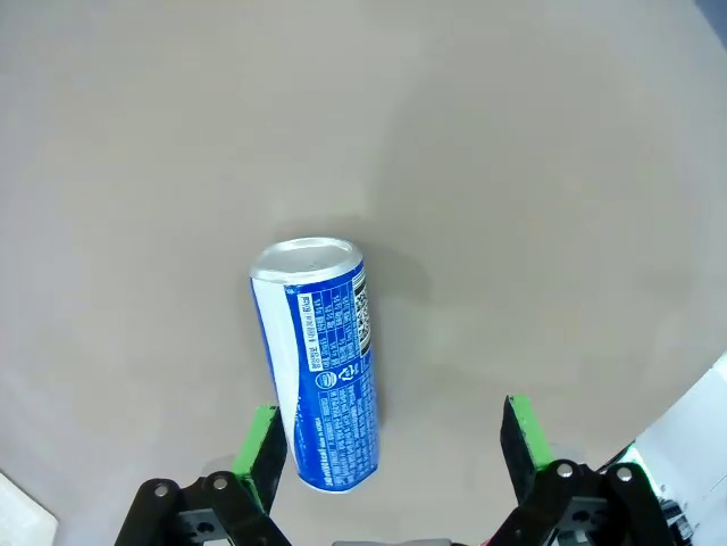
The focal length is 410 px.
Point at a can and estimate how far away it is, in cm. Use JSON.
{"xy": [307, 281], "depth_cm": 15.5}
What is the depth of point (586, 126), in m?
0.156
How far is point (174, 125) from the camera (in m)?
0.165
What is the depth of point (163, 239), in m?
0.189
